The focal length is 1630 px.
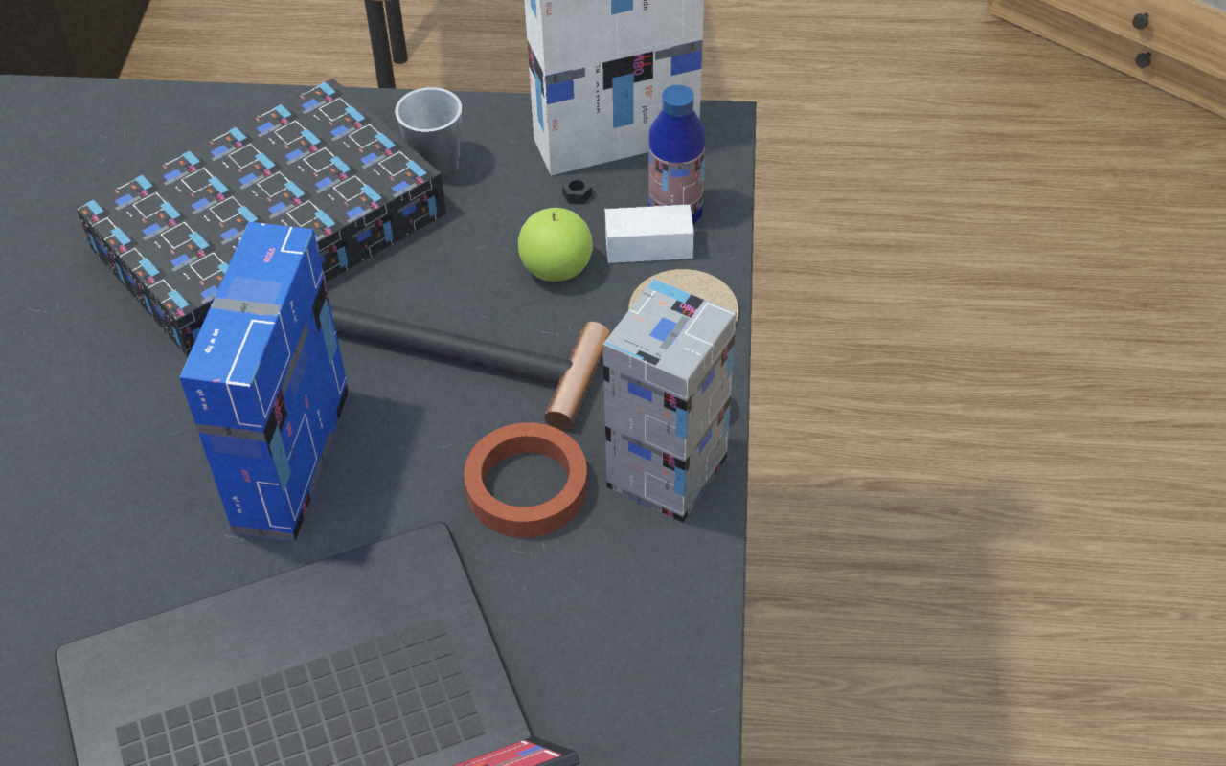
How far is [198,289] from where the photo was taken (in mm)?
1490

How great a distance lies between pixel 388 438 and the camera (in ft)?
4.754

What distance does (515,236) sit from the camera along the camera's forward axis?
1607 mm

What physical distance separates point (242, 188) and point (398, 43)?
1.503 metres

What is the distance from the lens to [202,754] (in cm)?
124.0

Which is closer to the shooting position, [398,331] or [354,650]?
[354,650]

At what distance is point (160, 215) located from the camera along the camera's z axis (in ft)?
5.093

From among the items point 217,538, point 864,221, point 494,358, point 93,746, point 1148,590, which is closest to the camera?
point 93,746

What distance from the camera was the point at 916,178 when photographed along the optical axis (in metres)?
2.832

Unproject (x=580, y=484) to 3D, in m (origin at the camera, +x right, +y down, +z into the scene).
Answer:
(-0.027, 0.086, 1.384)

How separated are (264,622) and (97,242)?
0.466m

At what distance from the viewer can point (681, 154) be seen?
5.035ft

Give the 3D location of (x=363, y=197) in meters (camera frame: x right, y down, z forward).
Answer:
(-0.240, -0.178, 1.564)

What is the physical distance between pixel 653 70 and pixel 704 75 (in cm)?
144.6

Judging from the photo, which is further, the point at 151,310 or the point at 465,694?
the point at 151,310

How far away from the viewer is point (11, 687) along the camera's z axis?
129.5 cm

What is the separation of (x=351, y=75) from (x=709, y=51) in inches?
26.42
